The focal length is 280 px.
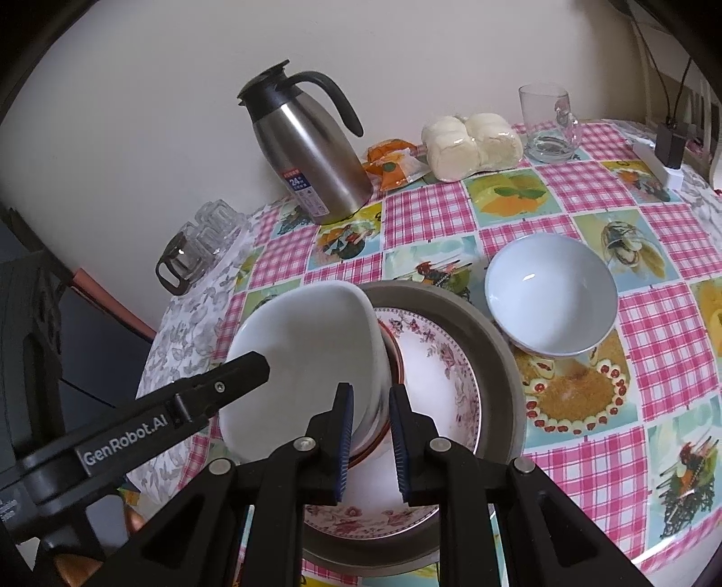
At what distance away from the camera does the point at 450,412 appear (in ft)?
0.591

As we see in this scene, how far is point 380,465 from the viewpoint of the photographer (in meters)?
0.182

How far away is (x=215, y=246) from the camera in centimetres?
53.8

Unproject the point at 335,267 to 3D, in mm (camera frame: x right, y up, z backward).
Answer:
(-41, 68, -374)

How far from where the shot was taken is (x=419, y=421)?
0.090m

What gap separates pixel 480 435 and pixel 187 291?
0.679m

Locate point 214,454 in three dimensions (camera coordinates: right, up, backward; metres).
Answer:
(-0.200, -0.181, -0.295)

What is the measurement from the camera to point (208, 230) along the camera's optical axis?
1.685 feet

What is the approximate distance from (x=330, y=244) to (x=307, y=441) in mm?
362

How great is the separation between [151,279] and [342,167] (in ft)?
3.353

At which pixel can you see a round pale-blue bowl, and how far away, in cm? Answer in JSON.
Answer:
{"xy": [551, 294], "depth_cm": 20.7}

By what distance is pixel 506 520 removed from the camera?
0.174 ft

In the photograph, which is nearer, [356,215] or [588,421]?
[588,421]

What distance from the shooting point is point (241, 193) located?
2.007ft

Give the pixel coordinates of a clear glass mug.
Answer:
(548, 124)

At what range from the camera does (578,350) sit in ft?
0.508

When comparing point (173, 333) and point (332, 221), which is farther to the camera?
point (173, 333)

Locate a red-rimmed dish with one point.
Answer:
(394,361)

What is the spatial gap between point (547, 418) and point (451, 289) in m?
0.158

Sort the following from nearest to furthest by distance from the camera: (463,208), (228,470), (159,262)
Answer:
(228,470) → (463,208) → (159,262)
